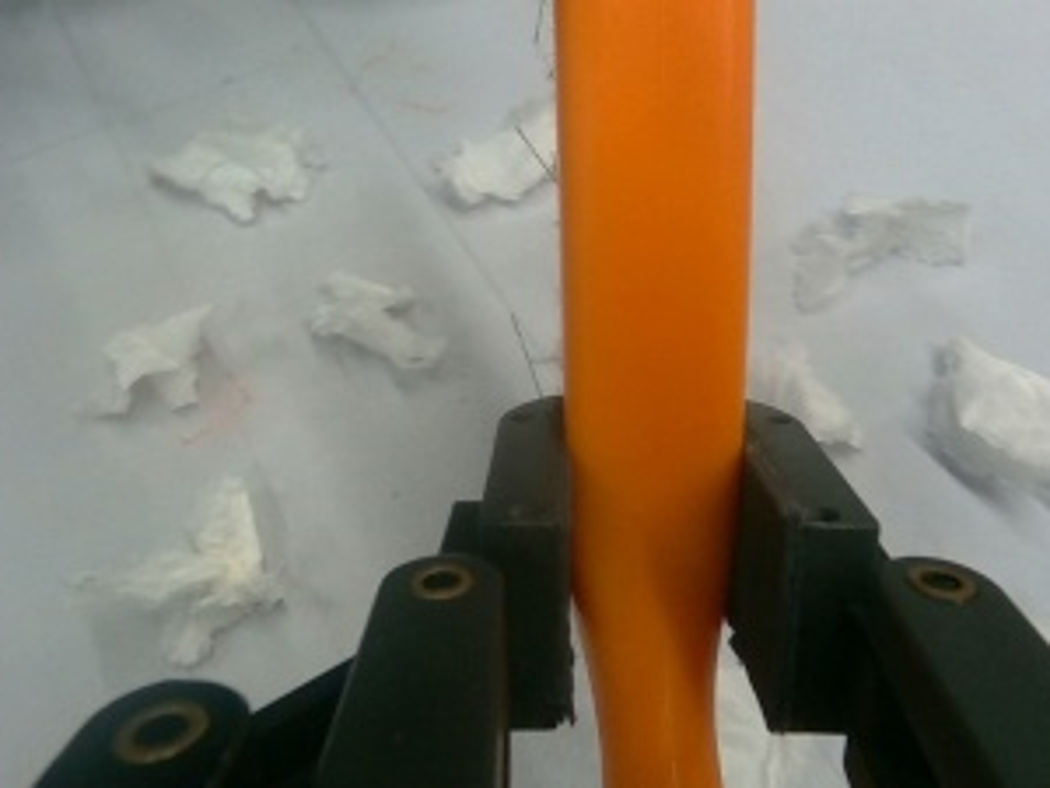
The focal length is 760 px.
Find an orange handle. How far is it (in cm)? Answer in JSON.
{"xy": [652, 54], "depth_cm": 8.0}
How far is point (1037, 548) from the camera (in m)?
0.21
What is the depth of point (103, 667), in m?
0.20
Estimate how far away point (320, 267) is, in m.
0.26
